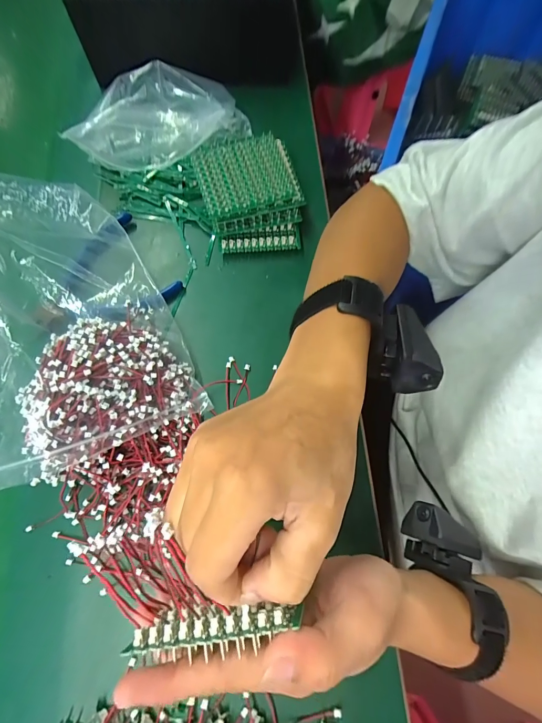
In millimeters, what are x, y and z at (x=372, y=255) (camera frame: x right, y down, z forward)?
(99, -104, 338)

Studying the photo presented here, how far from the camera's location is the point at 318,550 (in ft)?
0.49

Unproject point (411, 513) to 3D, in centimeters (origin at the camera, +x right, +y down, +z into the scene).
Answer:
(10.7, 11.6, 26.3)

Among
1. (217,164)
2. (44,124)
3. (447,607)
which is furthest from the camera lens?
(44,124)

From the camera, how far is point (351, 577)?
178 mm

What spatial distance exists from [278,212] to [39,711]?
1.462 ft

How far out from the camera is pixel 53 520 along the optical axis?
0.28 metres

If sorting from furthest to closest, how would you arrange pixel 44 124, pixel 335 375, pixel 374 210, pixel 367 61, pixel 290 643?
1. pixel 367 61
2. pixel 44 124
3. pixel 374 210
4. pixel 335 375
5. pixel 290 643

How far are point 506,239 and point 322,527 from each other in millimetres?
235

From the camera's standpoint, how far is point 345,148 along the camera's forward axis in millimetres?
888

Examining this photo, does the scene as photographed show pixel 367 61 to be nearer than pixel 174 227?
No

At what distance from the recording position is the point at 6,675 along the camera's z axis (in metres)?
0.25

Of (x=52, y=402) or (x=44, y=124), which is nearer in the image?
(x=52, y=402)

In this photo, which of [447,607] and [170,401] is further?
[170,401]

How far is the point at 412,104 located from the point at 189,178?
339 mm

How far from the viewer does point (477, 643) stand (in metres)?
0.21

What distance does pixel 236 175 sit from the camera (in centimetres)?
34.1

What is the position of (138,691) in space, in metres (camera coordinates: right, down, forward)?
(-0.056, 0.140, 0.146)

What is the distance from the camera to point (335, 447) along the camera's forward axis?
0.16 m

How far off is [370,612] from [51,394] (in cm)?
24.7

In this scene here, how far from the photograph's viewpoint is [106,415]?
26.6 centimetres

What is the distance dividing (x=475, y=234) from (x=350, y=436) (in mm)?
188

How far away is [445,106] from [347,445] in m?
0.86
